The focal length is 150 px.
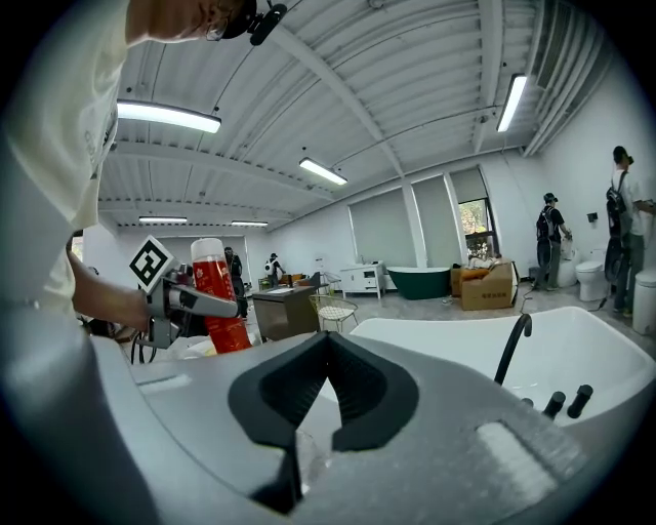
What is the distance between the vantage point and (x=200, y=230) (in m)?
4.367

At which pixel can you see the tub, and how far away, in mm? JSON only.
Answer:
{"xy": [462, 345], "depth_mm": 652}

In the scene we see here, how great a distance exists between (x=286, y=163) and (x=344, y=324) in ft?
9.360

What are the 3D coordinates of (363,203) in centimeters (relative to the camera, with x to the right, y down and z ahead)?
(93.8, -147.4, 383.2)

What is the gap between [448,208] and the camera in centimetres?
272.0

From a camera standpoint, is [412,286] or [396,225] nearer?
[412,286]

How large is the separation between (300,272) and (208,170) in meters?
3.874

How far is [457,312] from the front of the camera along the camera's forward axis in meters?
1.766

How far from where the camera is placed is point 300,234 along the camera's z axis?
504.7 centimetres

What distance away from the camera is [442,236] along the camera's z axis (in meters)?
2.870

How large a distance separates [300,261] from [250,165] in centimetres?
341.9

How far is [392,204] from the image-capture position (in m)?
3.424

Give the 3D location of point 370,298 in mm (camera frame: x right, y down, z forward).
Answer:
(981, 871, 3386)

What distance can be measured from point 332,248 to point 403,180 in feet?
8.332

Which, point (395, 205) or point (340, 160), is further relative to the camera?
point (395, 205)

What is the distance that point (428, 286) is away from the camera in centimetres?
251.0

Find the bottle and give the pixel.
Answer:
(209, 275)

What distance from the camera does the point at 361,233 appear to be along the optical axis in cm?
394.6

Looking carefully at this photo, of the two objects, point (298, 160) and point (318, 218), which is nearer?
point (298, 160)
